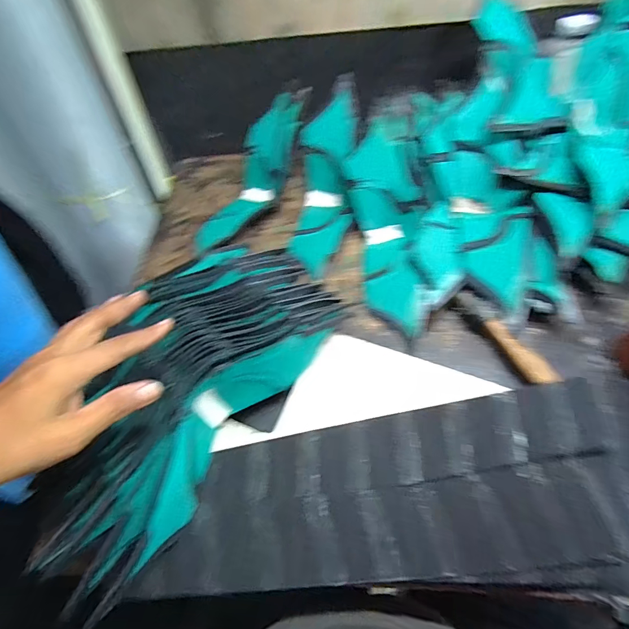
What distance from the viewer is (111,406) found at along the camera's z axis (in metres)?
0.239

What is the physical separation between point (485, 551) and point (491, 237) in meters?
0.320

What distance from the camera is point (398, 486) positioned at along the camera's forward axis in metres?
0.319

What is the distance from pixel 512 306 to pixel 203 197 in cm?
48.9

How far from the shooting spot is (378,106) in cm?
47.0

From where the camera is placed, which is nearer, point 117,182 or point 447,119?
point 447,119

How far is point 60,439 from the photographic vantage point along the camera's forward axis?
0.219 m

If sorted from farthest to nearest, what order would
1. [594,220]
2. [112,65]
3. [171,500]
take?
[112,65] → [594,220] → [171,500]

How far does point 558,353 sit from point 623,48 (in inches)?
14.58

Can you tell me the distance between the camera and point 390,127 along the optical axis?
18.35 inches

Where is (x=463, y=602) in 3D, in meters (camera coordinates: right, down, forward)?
(0.157, 0.304, 0.376)

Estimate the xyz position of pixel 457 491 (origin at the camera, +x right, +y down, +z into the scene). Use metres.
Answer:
(0.125, 0.155, 0.313)

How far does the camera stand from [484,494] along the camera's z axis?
1.017 feet

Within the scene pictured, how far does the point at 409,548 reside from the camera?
29.4 centimetres

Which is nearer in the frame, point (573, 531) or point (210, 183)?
point (573, 531)

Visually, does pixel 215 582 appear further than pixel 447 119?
No

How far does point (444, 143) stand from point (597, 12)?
0.935ft

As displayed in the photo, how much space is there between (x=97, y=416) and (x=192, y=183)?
18.60 inches

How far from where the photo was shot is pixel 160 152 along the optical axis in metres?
0.610

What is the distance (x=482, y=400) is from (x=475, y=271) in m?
0.147

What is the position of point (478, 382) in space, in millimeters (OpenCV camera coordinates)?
(167, 69, 364)

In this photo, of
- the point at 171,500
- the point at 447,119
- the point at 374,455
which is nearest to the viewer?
the point at 171,500

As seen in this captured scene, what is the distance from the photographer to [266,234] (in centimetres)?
52.0
